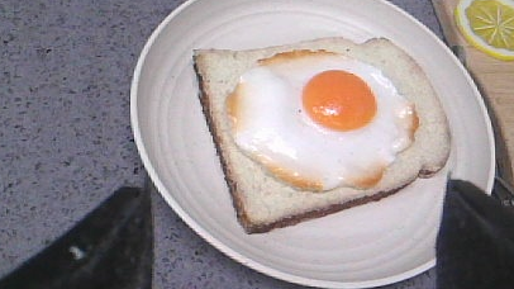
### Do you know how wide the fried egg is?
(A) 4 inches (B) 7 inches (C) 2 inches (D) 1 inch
(A)

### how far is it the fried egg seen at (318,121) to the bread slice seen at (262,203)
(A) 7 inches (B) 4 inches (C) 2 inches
(C)

